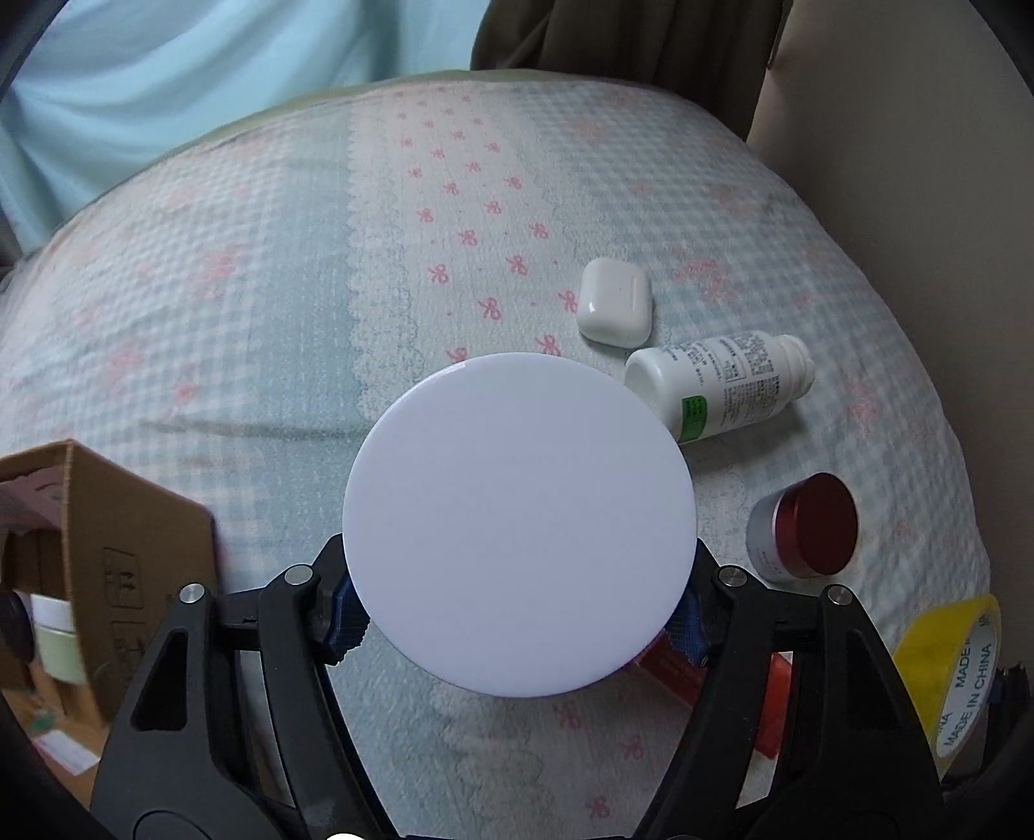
In pixel coordinates with the origin at the top-left and y increasing downward, which has the smaller y value: the white pill bottle at pixel (724,385) or the red lid? Format: JSON
Answer:
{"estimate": "the white pill bottle"}
Gust hitting the red lid on its centre-facing side: would it move right or left in the photo? Format: JSON
Answer:
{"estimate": "right"}
Suppose the gripper picks items starting from the bottom of the frame and working up. Which of the white pill bottle at pixel (724,385) or the white-lidded jar does it pick second? Format: JSON
Answer:
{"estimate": "the white pill bottle"}
If the photo is flipped horizontally, on which side of the white-lidded jar would the white pill bottle at pixel (724,385) appear: right or left? Format: JSON
Answer:
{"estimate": "left"}
To set a cup at the far right of the pair in the image, next to which object should it go, the white-lidded jar or the red lid? Format: JSON
Answer:
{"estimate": "the red lid"}
Assuming identical actual sizes, which would cover more pixels: the white-lidded jar or the red lid? Format: JSON
Answer:
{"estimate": "the white-lidded jar"}
